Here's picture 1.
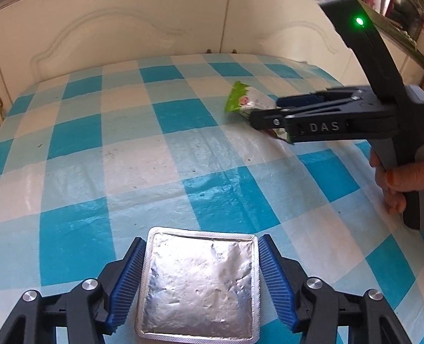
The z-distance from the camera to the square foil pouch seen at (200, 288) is 10cm.
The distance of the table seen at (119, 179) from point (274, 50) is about 42cm.
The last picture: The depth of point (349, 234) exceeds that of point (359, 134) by 3cm.
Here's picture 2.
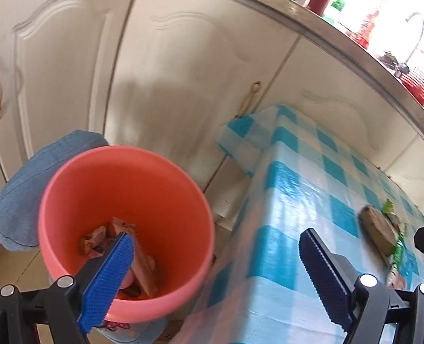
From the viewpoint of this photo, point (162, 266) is 41cm away.
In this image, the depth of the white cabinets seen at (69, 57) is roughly 40cm.
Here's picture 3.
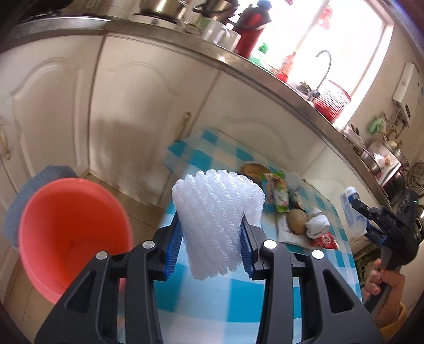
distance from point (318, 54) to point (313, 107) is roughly 40cm
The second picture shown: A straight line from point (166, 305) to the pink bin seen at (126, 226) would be 22cm long.
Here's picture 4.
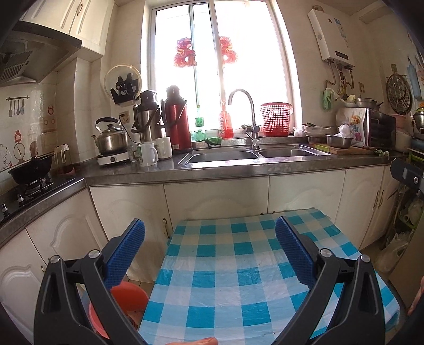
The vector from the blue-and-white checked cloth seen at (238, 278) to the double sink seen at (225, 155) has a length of 71cm.
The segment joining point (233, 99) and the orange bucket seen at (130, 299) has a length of 128cm.
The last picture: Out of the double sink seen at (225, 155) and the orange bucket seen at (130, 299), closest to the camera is the orange bucket.
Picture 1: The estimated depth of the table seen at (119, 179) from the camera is 15cm.
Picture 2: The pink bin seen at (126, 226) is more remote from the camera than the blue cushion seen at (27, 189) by 14cm.
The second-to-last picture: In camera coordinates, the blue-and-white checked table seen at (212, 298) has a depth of 13cm.
